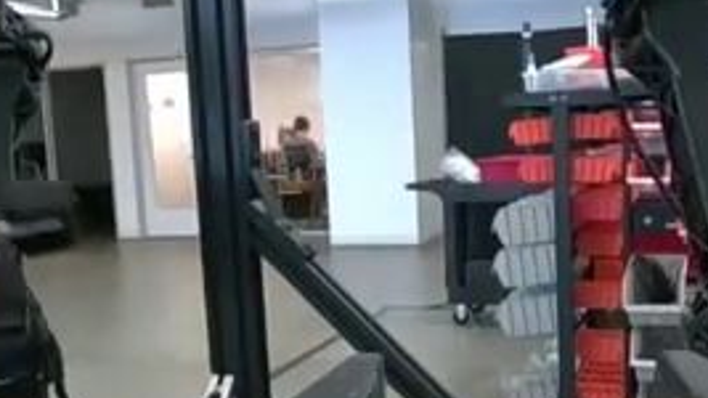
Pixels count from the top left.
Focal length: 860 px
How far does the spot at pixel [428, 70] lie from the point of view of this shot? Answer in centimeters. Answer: The spot at pixel [428, 70] sits about 549.3 cm away.
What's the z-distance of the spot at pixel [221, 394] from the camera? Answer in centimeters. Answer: Estimated at 63.3 cm.
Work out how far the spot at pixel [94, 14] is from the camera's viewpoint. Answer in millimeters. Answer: It's roughly 5556 mm from the lens.
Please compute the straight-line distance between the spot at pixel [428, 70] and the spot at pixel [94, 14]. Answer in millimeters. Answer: It's about 2117 mm.
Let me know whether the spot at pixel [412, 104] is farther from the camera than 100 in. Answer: yes
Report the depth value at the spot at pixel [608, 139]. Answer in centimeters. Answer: Approximately 235.5 cm.
